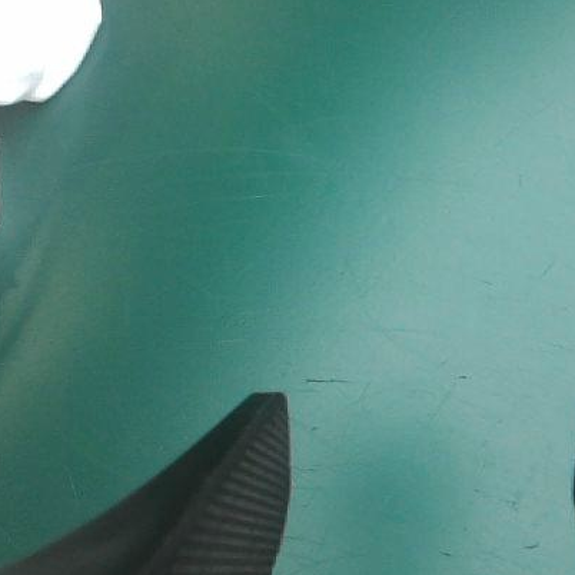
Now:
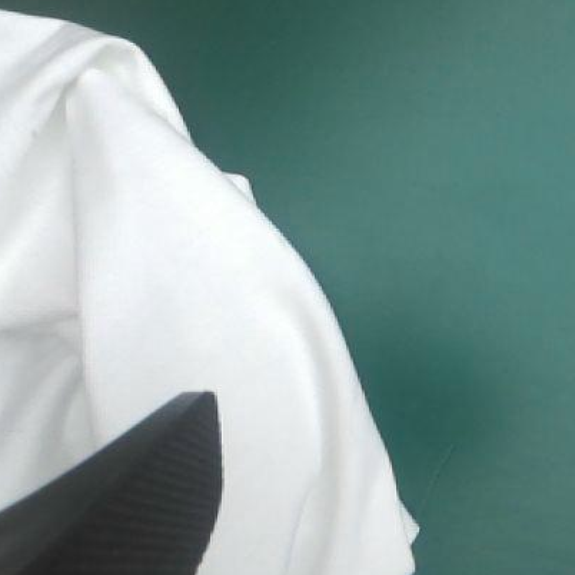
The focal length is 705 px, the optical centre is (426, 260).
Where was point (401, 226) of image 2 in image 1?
[569, 37]
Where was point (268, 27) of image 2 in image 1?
out of view
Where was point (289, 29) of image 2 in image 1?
out of view
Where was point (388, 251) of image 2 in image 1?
[560, 49]
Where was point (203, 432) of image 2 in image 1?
on the gripper
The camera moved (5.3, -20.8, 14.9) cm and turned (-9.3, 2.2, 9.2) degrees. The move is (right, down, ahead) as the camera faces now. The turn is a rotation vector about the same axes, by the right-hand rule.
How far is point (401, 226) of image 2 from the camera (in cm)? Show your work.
In image 1: (569, 37)
Lens distortion: small
Corrected for the turn = (569, 37) rotated by (9.3, -2.2, -9.2) degrees = (501, -114)
Shift in y = -114 - 226 = -340 px
Pixels from centre = -114 - 260 = -374 px
Depth = (focal length * move down - pixels from centre * move ahead) / shift = (705 * (-20.8) - (-374) * 14.9) / (-340) = (-14664 - (-5572.6)) / (-340) = -9091.4 / (-340) = 26.7 cm
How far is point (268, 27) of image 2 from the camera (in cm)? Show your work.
In image 1: out of view, so can't triangulate
Depth by eye ≈ 27.1 cm
